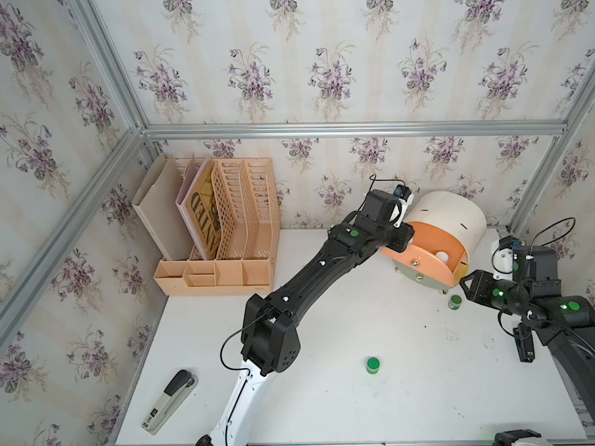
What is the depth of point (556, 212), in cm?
105.1
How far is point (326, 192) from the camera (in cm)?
117.0
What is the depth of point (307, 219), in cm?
124.2
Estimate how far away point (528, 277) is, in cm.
57.2
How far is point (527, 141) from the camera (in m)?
1.03
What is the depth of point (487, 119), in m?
0.98
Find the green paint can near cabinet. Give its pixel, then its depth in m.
(454, 304), 1.002 m
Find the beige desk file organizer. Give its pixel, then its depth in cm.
(234, 220), 121.7 cm
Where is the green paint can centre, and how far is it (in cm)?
(373, 363), 88.1 cm
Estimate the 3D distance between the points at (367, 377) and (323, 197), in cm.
61.0
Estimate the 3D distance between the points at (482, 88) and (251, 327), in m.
0.85
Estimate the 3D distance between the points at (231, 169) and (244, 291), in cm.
39.4
